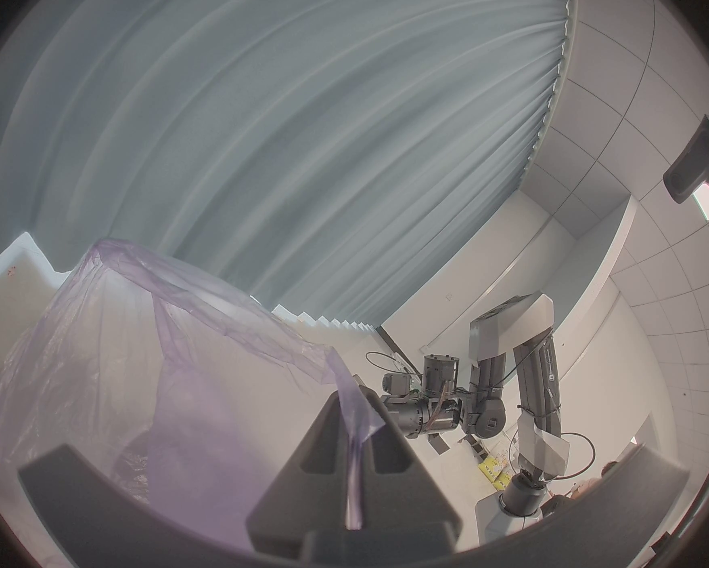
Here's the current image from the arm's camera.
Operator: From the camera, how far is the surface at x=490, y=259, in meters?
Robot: 2.287m
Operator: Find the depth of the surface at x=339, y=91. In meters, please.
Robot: 0.416m
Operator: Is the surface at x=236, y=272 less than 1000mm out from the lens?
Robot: Yes
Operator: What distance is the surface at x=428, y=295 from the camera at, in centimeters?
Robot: 252.0cm
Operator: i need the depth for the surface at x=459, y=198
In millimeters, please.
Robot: 1318mm
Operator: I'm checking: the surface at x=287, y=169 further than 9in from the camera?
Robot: Yes
